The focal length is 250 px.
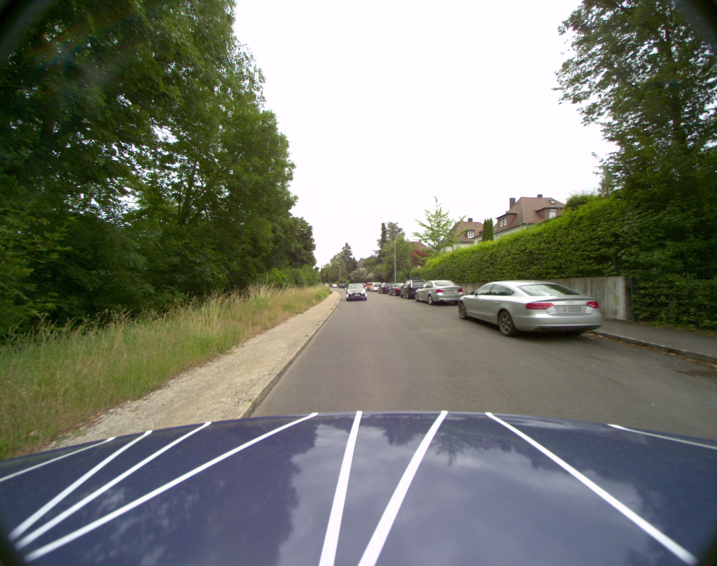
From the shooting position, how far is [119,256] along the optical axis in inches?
273

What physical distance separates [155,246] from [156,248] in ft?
4.61

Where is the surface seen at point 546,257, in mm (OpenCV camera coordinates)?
(7381, -1115, 9966)

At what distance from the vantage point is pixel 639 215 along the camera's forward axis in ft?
22.9

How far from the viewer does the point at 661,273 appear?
670 centimetres

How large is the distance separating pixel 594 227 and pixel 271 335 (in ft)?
35.1

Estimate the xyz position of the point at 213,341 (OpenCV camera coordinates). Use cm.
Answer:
(-319, 122, 550)

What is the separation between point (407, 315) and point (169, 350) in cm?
900

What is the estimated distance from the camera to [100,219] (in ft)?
28.3

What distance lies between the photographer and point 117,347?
424 cm

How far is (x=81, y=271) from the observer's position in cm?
820

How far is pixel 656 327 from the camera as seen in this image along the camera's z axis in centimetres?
647

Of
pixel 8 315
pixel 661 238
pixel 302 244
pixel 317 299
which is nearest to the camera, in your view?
pixel 8 315

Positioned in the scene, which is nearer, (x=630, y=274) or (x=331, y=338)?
(x=331, y=338)

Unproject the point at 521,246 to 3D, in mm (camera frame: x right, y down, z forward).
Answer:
(7432, -1787, 11596)

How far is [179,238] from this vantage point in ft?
37.2

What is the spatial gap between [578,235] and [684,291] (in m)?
3.29

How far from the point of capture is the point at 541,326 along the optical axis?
17.5 ft

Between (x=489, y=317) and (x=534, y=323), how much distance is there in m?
1.57

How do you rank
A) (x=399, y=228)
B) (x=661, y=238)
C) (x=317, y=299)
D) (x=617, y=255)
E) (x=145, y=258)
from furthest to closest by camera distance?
(x=399, y=228)
(x=317, y=299)
(x=145, y=258)
(x=661, y=238)
(x=617, y=255)

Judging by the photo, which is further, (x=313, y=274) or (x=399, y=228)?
(x=399, y=228)

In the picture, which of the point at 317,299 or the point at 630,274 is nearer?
the point at 630,274

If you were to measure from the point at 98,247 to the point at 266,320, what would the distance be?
478 centimetres
